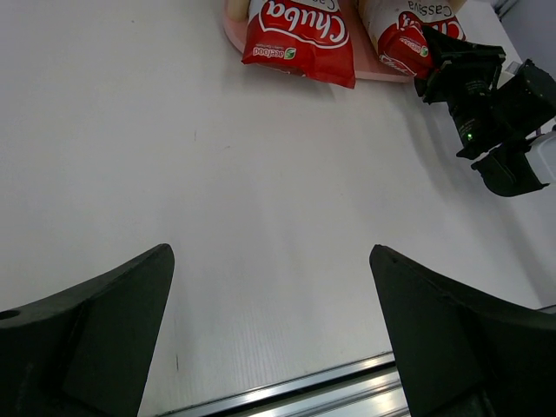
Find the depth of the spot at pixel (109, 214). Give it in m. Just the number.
0.380
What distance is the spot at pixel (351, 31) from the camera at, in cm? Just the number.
58.6
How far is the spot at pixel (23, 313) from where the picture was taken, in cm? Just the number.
7.7
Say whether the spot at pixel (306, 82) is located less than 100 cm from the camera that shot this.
Yes
